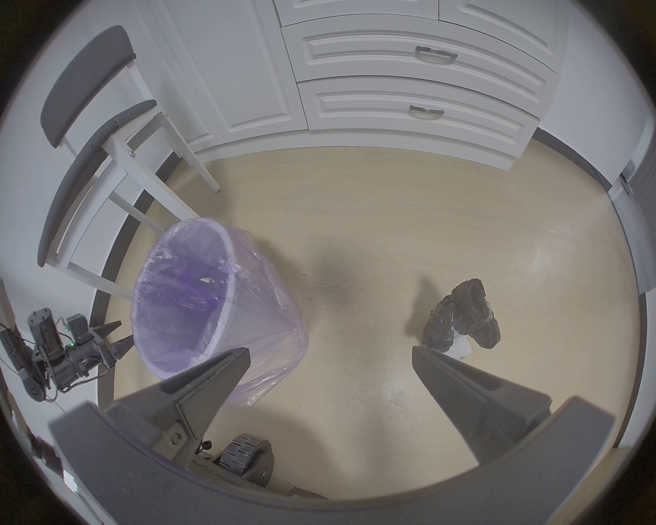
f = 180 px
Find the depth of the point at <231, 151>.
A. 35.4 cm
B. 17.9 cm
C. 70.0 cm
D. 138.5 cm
C.
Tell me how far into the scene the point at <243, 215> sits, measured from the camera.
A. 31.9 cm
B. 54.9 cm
B.
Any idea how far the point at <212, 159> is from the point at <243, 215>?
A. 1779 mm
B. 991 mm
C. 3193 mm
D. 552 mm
D.
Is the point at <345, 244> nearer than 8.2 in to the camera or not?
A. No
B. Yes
A.
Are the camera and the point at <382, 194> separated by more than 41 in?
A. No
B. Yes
A.
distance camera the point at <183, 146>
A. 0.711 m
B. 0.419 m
B.
